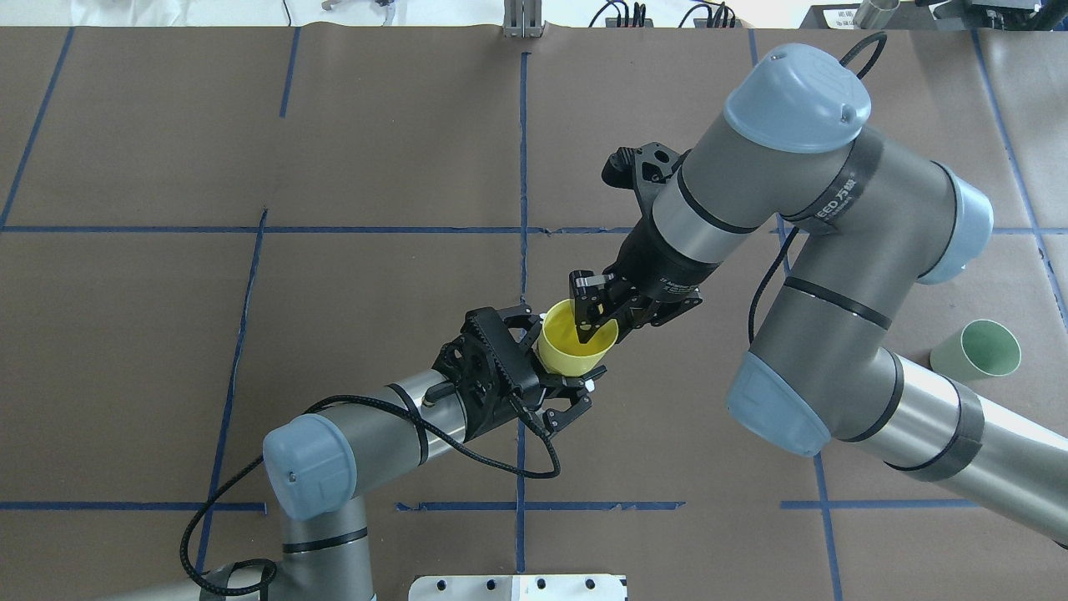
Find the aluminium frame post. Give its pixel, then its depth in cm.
(521, 18), 99.0 cm
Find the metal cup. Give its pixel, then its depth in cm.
(869, 13), 108.3 cm
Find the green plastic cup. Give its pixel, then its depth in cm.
(985, 347), 80.1 cm
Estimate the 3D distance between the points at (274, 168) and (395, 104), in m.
0.222
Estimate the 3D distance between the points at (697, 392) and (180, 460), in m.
0.698
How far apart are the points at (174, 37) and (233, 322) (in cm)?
56.4
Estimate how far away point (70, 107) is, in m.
0.975
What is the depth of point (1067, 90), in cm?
99.9
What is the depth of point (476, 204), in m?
0.910
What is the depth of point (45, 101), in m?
0.976
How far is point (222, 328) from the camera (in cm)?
83.4
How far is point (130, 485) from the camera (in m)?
0.760
